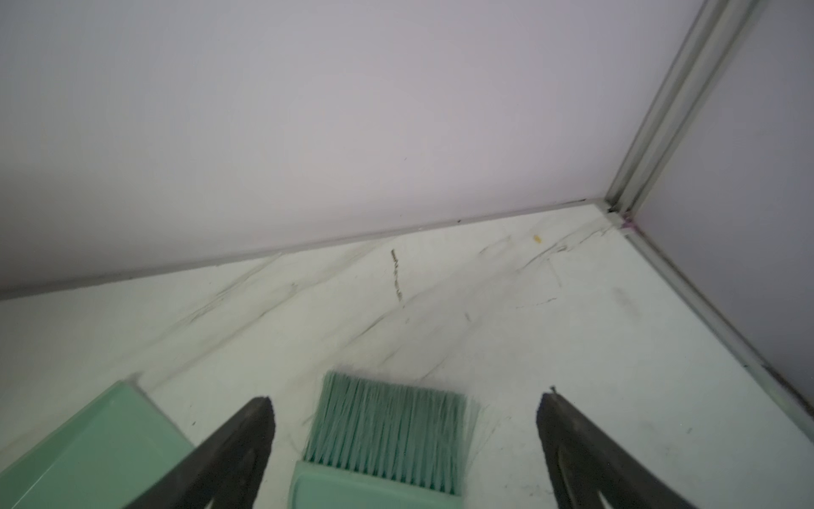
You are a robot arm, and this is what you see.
(1) If the green brush @ (387, 432) and the green dustpan @ (96, 444) swapped places, which one would move rightward in the picture, the green brush @ (387, 432) or the green dustpan @ (96, 444)?
Solution: The green dustpan
(2) Hooking the green dustpan @ (96, 444) and towing it rightward across the picture would take it which way, away from the centre or toward the centre?
Solution: Toward the centre
